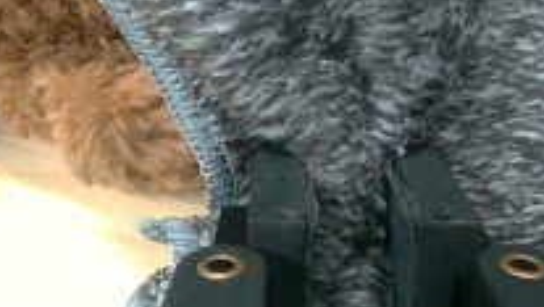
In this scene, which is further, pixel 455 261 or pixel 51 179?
pixel 51 179

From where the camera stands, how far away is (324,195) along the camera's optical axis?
0.300 ft

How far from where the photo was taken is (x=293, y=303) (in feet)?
0.254

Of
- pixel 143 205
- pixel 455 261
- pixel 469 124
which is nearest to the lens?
pixel 455 261

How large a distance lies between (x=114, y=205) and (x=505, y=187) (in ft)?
0.495

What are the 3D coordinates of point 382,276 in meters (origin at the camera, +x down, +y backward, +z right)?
(0.019, -0.090, 0.017)

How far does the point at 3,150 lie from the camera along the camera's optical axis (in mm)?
228

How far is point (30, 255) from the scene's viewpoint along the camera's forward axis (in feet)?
0.678

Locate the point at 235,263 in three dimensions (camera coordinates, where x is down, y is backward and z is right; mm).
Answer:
(14, -71, -4)

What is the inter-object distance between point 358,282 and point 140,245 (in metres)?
0.127

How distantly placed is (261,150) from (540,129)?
0.046 m

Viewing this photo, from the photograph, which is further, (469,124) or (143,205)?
(143,205)

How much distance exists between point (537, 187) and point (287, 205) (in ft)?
0.142

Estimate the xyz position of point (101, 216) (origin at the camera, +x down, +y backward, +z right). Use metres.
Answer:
(0.023, -0.208, -0.061)

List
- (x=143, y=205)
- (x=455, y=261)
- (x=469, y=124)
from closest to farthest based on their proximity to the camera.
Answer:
(x=455, y=261)
(x=469, y=124)
(x=143, y=205)

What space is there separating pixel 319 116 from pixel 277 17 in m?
0.017

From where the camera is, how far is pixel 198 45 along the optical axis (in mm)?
87

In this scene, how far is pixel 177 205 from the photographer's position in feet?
0.654

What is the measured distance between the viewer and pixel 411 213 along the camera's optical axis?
0.255 feet

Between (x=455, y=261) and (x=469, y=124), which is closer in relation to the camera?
(x=455, y=261)

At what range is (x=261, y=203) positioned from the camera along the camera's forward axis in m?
0.080

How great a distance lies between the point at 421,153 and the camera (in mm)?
93
